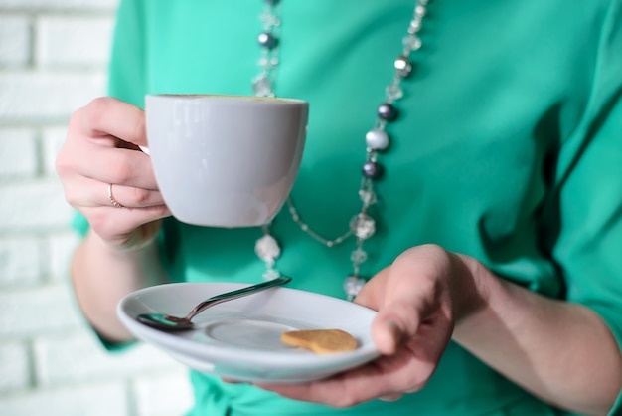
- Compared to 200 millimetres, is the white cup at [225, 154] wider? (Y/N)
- N
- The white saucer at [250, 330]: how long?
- About 15.7 centimetres
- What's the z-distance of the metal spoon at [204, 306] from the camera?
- About 64.7 centimetres
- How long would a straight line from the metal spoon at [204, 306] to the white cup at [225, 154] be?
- About 11.8 centimetres
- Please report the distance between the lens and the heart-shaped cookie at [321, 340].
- About 58.5 centimetres
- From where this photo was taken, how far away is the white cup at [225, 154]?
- About 57.7 centimetres
